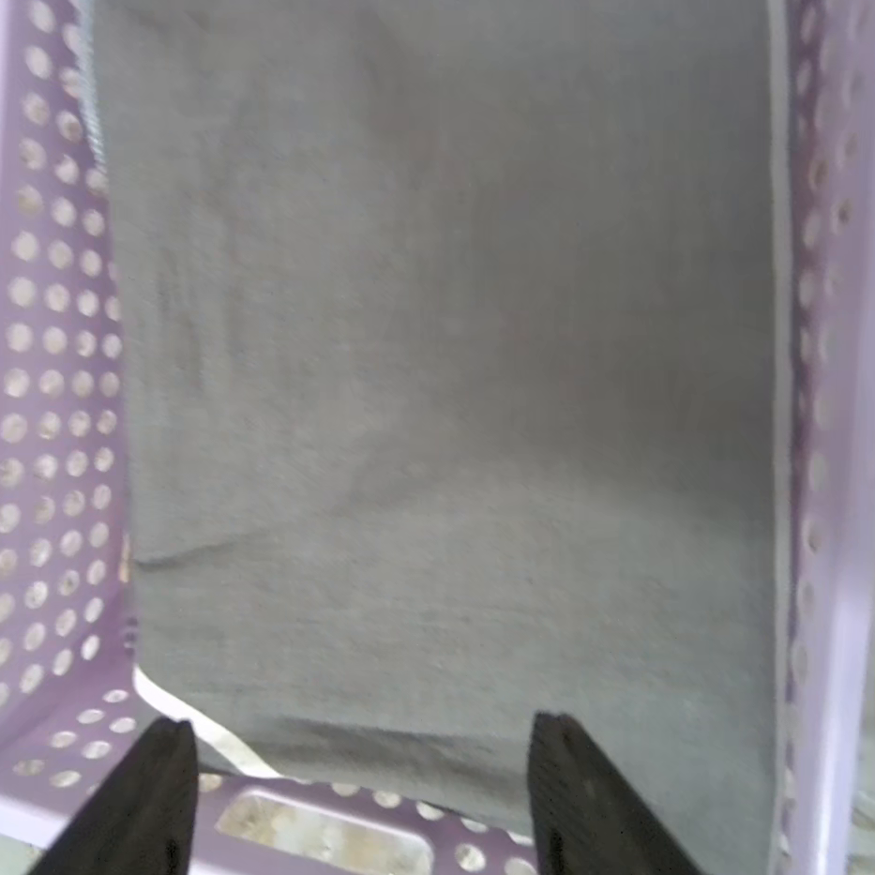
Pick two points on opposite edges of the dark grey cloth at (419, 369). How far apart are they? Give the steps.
Real span ~ 18.7 cm
Edges: (128, 381), (774, 356)
Apparent span = sqrt((774 - 128)**2 + (381 - 356)**2) = 646 px
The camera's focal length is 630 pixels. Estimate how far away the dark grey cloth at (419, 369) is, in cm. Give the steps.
Depth = focal length * real span / apparent span = 630 * 18.7 / 646 = 18.2 cm
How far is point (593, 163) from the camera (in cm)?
17.2
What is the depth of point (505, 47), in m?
0.179
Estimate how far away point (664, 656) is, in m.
0.162
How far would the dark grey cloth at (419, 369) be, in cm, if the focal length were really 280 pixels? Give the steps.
Depth = focal length * real span / apparent span = 280 * 18.7 / 646 = 8.1 cm
